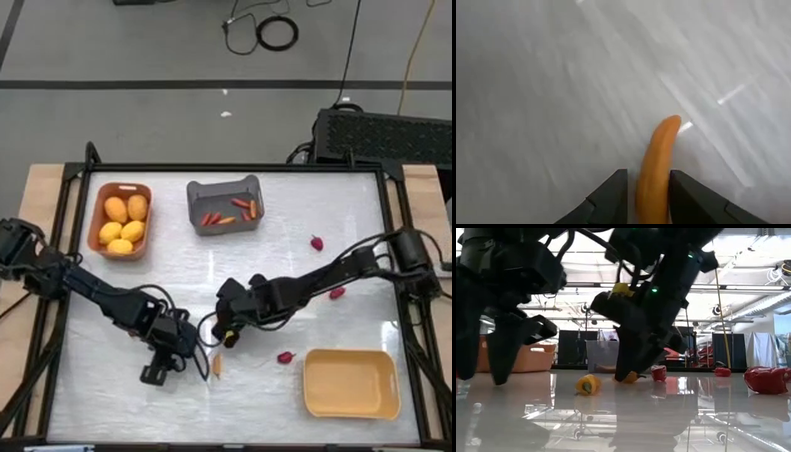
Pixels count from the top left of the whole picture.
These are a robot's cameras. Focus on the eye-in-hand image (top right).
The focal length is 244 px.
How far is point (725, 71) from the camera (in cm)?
10.8
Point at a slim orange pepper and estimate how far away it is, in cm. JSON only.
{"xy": [657, 176], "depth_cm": 9.9}
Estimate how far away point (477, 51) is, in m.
0.128
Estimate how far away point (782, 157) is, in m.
0.100
